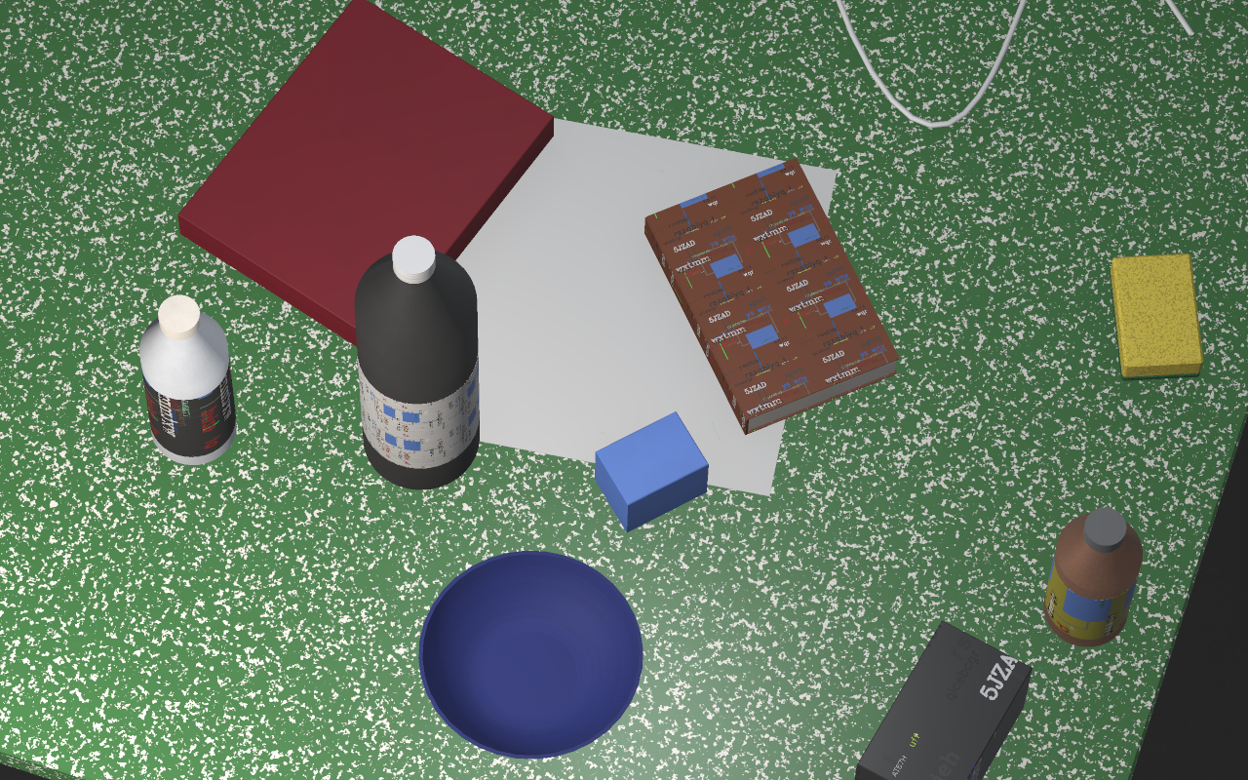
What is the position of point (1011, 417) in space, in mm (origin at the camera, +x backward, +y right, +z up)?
(-4160, 293, -21)

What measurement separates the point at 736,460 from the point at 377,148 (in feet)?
1.21

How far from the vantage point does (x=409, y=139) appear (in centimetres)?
421.0

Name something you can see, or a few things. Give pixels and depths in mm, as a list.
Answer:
- bottle [188,383]: 4005 mm

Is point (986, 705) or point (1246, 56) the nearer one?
point (986, 705)

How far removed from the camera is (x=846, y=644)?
4.08m

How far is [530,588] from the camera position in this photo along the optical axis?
407.5 cm

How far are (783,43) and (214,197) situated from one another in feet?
1.52

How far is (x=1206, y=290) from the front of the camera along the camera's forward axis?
13.803 feet

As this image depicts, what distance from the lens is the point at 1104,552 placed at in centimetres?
396.2

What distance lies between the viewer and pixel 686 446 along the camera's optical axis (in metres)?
4.09

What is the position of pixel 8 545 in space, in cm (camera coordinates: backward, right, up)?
(-410.3, -45.8, -11.6)

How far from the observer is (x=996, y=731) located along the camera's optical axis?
3.98 metres

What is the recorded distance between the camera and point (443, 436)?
4.05 meters

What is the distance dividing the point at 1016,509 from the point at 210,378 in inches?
24.20

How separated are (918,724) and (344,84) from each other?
2.265 feet
